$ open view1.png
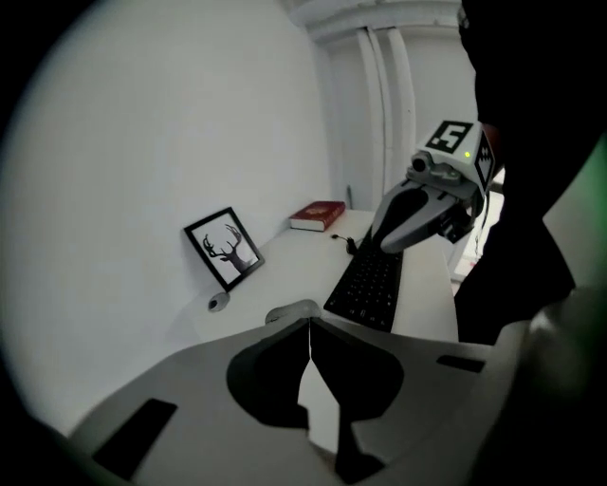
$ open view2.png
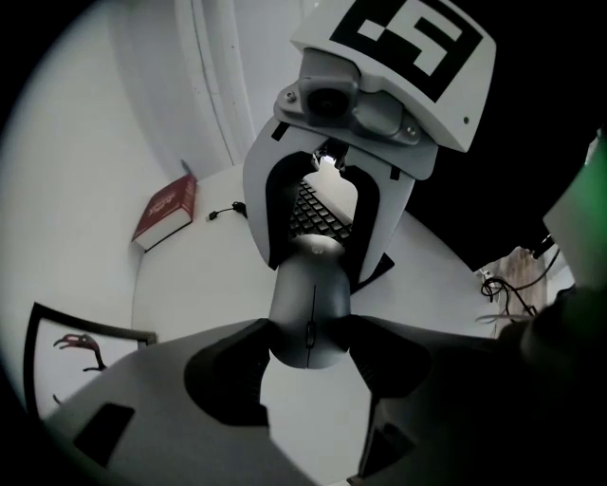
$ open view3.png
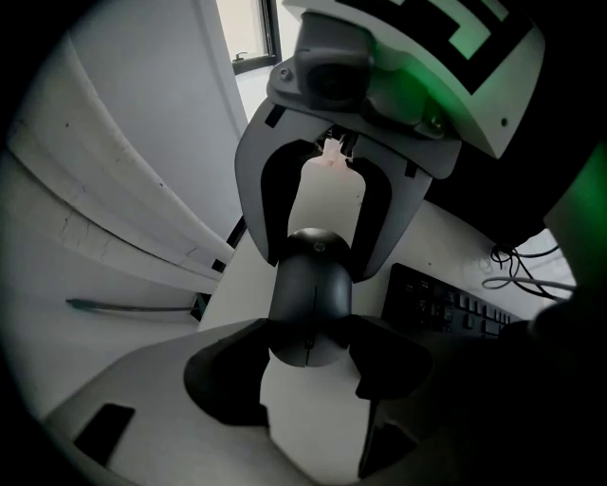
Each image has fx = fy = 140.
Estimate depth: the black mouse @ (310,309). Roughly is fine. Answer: 73 mm
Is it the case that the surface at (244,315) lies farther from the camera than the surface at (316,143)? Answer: Yes
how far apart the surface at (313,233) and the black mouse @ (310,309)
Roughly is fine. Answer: 48 mm
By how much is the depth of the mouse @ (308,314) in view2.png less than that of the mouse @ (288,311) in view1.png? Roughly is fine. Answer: 191 mm
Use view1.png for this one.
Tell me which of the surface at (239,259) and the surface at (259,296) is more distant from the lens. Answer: The surface at (239,259)
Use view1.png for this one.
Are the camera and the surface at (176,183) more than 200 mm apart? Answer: Yes
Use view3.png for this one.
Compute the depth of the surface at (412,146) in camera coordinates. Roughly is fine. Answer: 61 mm
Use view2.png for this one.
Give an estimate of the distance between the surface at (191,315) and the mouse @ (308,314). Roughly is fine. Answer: 209 mm
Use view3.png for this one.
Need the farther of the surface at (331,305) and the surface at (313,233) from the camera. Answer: The surface at (313,233)
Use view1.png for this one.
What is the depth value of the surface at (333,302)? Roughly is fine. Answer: 262 mm
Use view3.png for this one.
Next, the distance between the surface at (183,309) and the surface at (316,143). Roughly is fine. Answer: 1031 mm
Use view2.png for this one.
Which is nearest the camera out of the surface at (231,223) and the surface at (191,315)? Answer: The surface at (191,315)
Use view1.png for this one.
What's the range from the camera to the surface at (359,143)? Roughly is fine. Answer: 944 mm
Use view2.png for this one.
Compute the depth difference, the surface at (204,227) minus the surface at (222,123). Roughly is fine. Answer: -280 mm
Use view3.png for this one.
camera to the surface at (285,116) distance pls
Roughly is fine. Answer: 71 mm
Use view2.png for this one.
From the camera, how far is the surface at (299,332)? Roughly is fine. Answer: 67 mm
